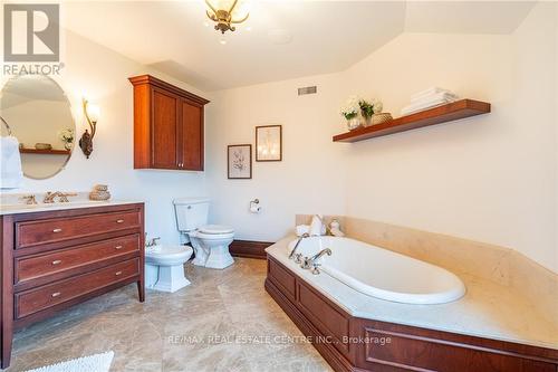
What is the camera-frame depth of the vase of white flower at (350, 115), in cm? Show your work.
Edge pixels: (349, 97), (353, 128)
Real size across the view ~ 32.0 cm
Size in the image = sqrt((353 - 349)**2 + (128 - 97)**2) = 31 px
Focal length ~ 270 px
Depth = focal length * real size / size in the image = 270 * 32.0 / 31 = 278.7 cm
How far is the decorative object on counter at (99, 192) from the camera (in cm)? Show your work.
Edge pixels: (88, 194), (111, 194)
Real size across the view ~ 20.1 cm
Size in the image = 111 - 88 = 23 px
Depth = focal length * real size / size in the image = 270 * 20.1 / 23 = 236.0 cm
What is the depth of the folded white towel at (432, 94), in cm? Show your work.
Edge pixels: (410, 97), (454, 93)
Real size across the view ~ 31.8 cm
Size in the image = sqrt((454 - 410)**2 + (97 - 93)**2) = 44 px
Depth = focal length * real size / size in the image = 270 * 31.8 / 44 = 195.1 cm
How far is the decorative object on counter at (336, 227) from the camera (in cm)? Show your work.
Edge pixels: (332, 219), (339, 236)
Real size across the view ~ 22.3 cm
Size in the image = sqrt((339 - 332)**2 + (236 - 219)**2) = 18 px
Depth = focal length * real size / size in the image = 270 * 22.3 / 18 = 334.5 cm
